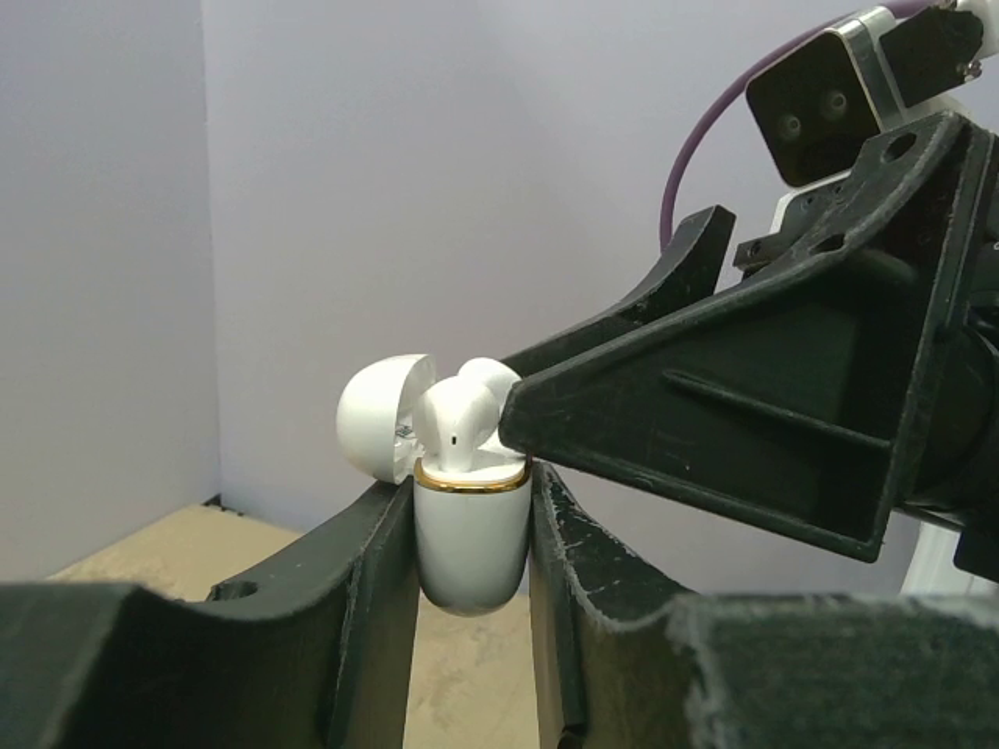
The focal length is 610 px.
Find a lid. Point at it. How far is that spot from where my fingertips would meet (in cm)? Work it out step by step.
Where the fingertips would meet: at (475, 480), depth ≈ 14.8 cm
Lid: at (380, 397), depth ≈ 10.8 cm
Forward = object depth − fingertip depth = 10.8 − 14.8 = -4.0 cm
Right of the fingertips ≈ -1.5 cm
Down from the fingertips ≈ -2.1 cm
Total distance = √(forward² + right² + down²) = √((-4.0)² + (-1.5)² + (-2.1)²) = 4.8 cm
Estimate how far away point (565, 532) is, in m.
0.098
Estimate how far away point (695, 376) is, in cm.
12.5
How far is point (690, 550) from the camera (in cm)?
68.5
